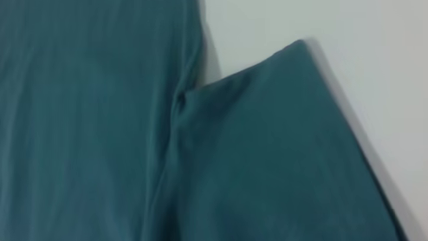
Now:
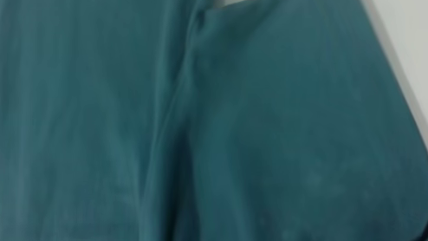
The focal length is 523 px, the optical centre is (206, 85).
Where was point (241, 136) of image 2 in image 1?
[223, 207]
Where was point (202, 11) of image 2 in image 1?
[182, 93]
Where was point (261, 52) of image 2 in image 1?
[237, 126]
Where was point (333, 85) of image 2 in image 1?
[302, 152]
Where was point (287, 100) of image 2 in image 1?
[262, 170]
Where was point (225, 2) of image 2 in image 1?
[205, 83]
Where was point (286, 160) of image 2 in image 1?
[264, 227]
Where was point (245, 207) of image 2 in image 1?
out of view
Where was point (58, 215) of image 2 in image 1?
out of view
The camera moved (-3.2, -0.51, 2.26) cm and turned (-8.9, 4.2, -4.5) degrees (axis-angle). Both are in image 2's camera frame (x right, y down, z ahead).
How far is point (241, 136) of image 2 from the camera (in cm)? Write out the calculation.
In image 1: (223, 207)
Lens distortion: small
Corrected for the turn = (223, 207) rotated by (8.9, -4.2, 4.5) degrees = (178, 123)
Parallax in x = 178 - 241 = -63 px
Pixels from centre = 178 - 206 = -28 px
Depth = (focal length * move right - pixels from centre * move ahead) / parallax = (523 * (-3.2) - (-28) * 2.26) / (-63) = (-1673.6 - (-63.28)) / (-63) = -1610.32 / (-63) = 25.6 cm
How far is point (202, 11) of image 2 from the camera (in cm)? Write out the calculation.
In image 1: (182, 93)
Lens distortion: small
Corrected for the turn = (182, 93) rotated by (8.9, -4.2, 4.5) degrees = (146, 8)
Parallax in x = 146 - 202 = -56 px
Pixels from centre = 146 - 206 = -60 px
Depth = (focal length * move right - pixels from centre * move ahead) / parallax = (523 * (-3.2) - (-60) * 2.26) / (-56) = (-1673.6 - (-135.6)) / (-56) = -1538 / (-56) = 27.5 cm
